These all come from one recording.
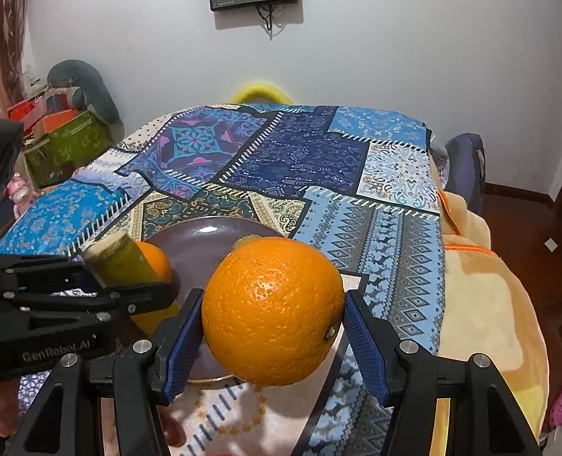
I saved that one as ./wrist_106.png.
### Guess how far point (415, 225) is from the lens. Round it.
That's 12 in.

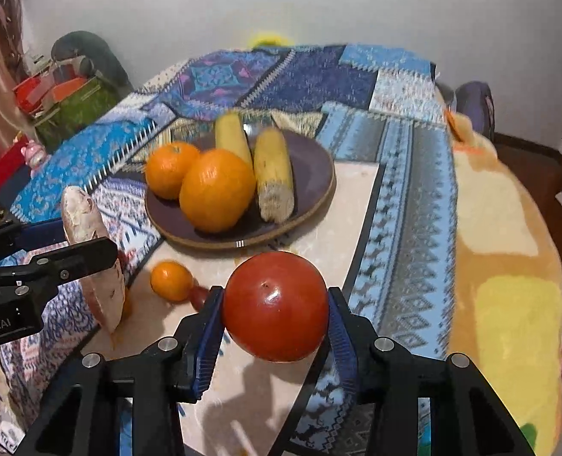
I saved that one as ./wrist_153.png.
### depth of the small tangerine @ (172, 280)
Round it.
About 7 in.

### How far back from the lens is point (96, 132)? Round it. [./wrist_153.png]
Point (96, 132) sits about 15 in away.

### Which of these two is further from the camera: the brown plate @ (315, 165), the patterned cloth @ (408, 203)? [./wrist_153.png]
The brown plate is further away.

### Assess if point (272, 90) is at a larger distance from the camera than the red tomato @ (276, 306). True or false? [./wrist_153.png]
true

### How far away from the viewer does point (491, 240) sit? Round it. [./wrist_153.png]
Maybe 7 in.

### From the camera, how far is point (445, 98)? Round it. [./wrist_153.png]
It's roughly 20 in from the lens.

